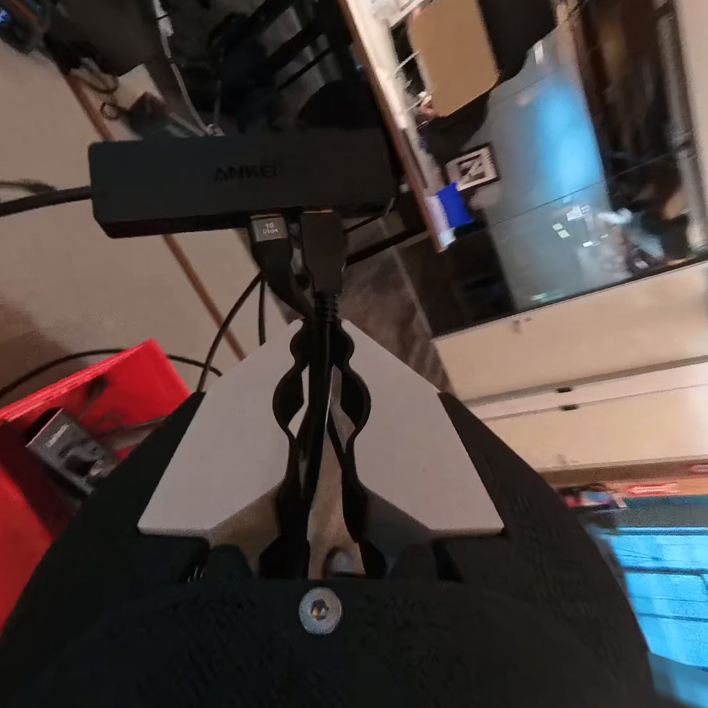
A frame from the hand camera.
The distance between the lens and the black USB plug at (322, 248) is fourteen centimetres.
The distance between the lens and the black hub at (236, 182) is twelve centimetres.
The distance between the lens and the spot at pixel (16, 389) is thirty-four centimetres.
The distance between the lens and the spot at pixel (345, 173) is fourteen centimetres.
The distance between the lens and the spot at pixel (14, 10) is thirty-nine centimetres.
